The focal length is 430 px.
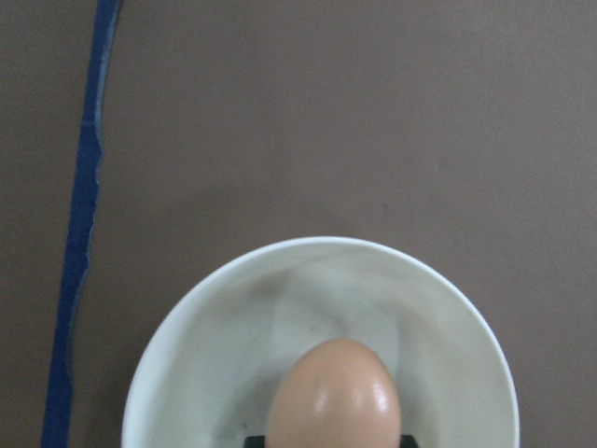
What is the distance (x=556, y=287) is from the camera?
0.190 meters

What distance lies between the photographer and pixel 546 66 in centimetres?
19.2

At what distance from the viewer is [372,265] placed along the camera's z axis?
0.168m

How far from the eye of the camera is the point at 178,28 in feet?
0.583

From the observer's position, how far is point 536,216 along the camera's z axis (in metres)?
0.190

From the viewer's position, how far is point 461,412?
0.549ft

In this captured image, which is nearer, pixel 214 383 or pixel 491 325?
pixel 214 383

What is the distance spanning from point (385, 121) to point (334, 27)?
4.5 cm

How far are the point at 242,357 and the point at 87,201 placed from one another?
88 mm

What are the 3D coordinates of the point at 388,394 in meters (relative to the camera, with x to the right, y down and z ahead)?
(0.031, 0.059, 0.153)

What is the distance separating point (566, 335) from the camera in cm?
18.9

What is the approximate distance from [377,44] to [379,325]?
0.387 feet

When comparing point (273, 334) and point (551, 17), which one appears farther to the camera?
point (551, 17)

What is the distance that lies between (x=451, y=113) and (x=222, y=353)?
0.453 feet

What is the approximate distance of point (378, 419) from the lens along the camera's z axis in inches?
5.70

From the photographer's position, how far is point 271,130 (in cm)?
18.0

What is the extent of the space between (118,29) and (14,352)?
135 mm

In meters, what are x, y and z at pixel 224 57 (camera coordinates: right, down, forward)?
(-0.031, -0.070, 0.179)

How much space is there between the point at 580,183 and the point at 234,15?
167 mm

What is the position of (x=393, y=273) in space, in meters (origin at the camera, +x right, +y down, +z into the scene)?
(0.036, 0.018, 0.168)
